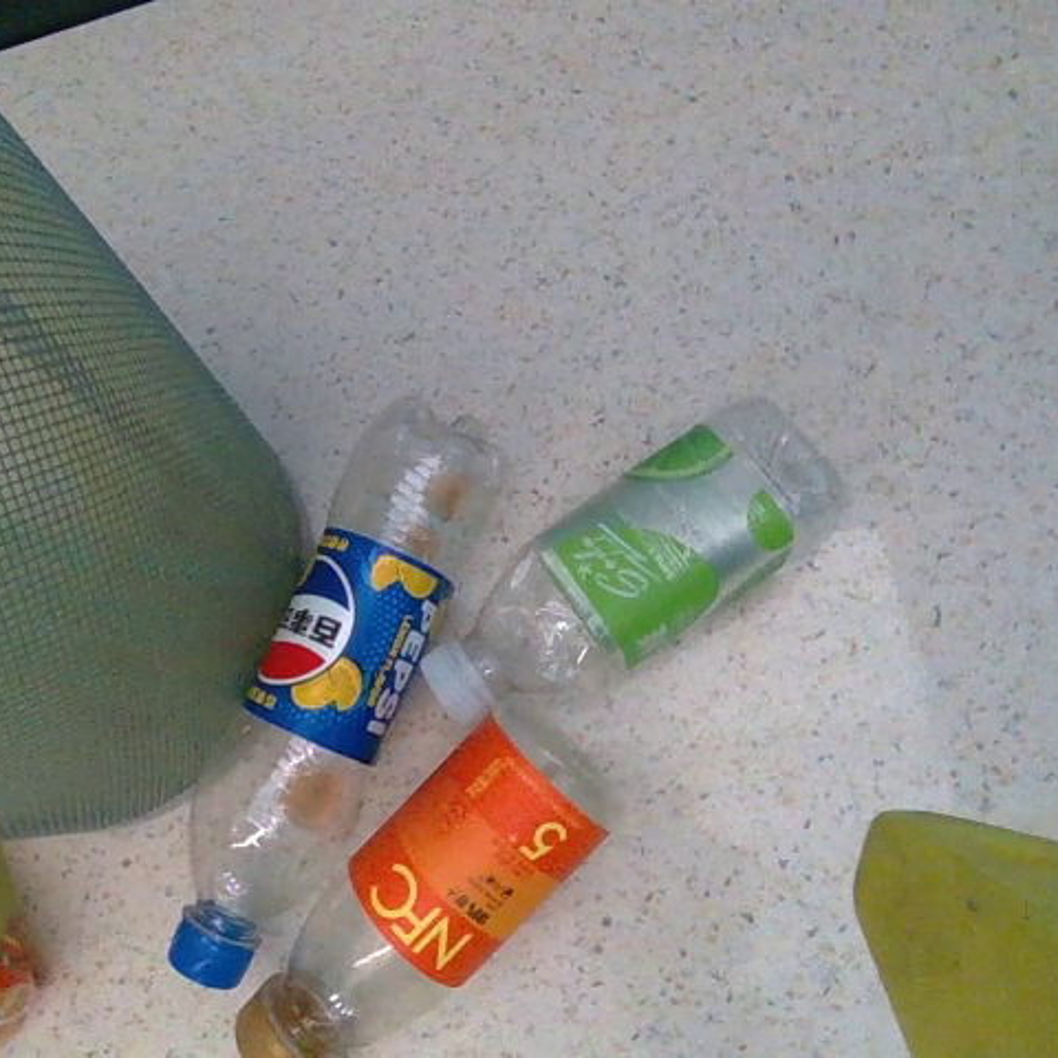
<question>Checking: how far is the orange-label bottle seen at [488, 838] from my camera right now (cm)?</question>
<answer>28</answer>
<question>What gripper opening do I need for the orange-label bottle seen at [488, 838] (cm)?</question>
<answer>7</answer>
